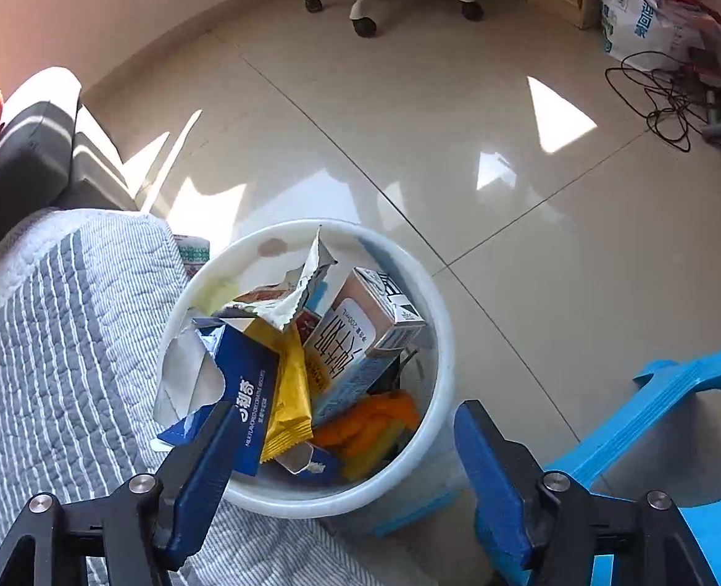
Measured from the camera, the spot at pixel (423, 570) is 39 cm away.
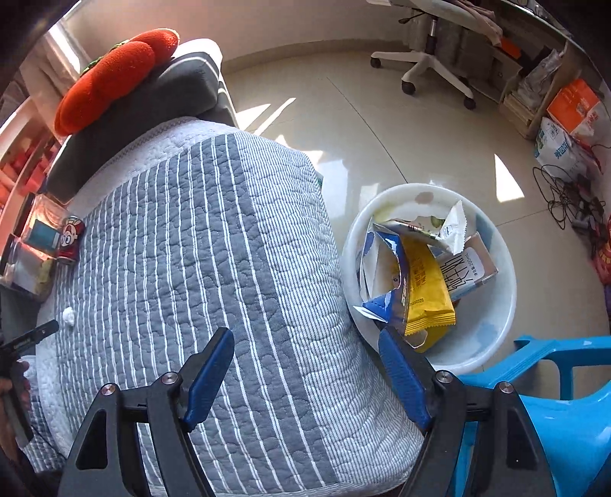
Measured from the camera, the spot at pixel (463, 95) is 75 cm away.
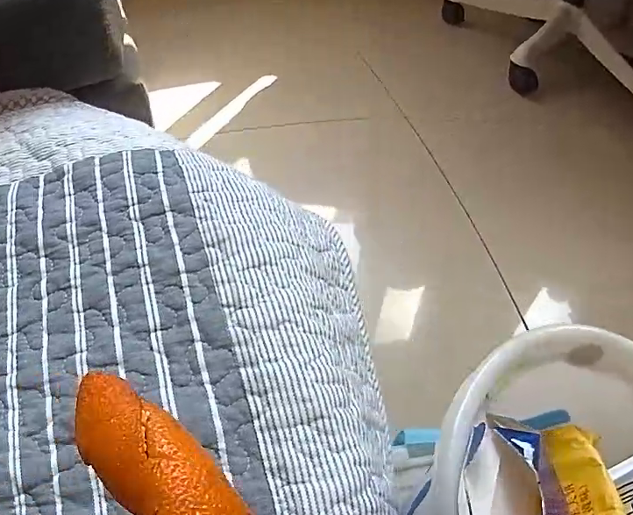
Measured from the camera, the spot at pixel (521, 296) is 68 cm away.
